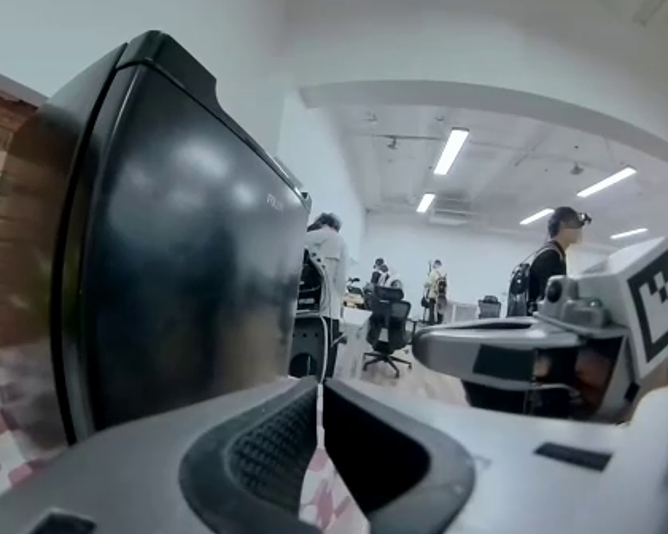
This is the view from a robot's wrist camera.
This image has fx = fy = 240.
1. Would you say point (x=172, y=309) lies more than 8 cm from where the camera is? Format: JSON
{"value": true}
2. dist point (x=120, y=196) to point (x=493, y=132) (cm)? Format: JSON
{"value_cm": 387.0}
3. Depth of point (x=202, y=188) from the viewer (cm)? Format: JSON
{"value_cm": 17.2}
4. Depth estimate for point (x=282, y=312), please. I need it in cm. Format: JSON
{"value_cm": 40.3}
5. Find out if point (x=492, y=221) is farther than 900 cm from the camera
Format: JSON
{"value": false}
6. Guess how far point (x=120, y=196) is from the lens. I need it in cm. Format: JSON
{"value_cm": 10.6}
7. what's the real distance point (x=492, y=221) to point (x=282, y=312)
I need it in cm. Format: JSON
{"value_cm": 578.5}
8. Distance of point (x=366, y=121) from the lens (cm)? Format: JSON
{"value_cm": 283.6}
